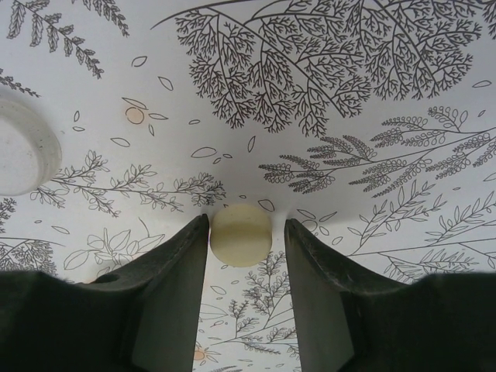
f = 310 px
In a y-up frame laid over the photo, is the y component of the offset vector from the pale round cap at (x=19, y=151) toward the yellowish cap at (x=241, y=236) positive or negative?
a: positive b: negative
b
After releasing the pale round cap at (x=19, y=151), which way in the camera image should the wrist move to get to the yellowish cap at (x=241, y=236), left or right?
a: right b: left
a
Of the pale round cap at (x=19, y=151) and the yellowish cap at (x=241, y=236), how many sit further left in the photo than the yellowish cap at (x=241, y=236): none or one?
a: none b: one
b
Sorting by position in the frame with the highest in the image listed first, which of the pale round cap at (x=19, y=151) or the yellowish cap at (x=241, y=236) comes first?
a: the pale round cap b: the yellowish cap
a
